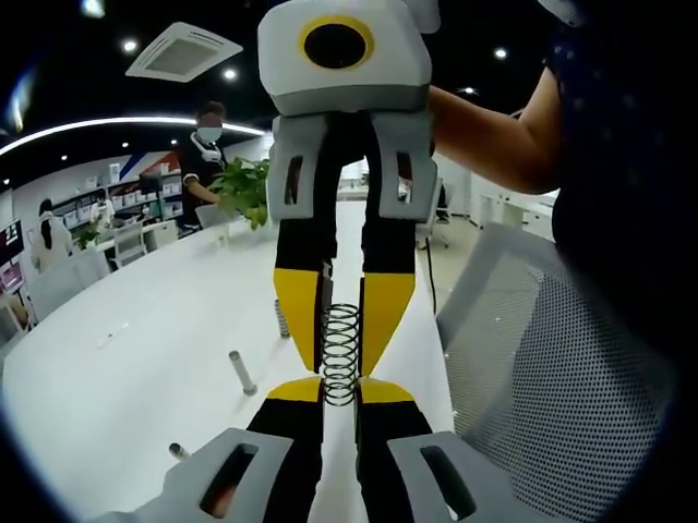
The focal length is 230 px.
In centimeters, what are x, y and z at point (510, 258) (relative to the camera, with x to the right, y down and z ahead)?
(20.1, -1.3, 22.7)

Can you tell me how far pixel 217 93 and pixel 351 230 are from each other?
398.3 cm

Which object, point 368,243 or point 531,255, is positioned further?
point 531,255

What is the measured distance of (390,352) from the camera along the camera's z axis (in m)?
0.272

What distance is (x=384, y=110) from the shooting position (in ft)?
0.315

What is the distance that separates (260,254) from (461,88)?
468.9 cm

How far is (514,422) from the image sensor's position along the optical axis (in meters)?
0.135

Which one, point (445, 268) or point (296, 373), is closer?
point (296, 373)

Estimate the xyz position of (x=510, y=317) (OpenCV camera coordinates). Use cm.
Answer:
(19.0, 5.5, 21.0)

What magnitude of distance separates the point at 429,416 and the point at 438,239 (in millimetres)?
3558

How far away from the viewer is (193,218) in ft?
4.120

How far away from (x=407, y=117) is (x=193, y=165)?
1.496 meters

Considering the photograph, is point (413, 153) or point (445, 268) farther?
point (445, 268)

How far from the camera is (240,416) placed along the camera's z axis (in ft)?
0.596

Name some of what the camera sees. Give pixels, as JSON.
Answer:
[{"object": "table", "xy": [132, 361]}]

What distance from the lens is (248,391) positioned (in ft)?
0.691

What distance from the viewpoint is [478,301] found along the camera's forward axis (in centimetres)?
27.1

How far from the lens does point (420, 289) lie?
421mm
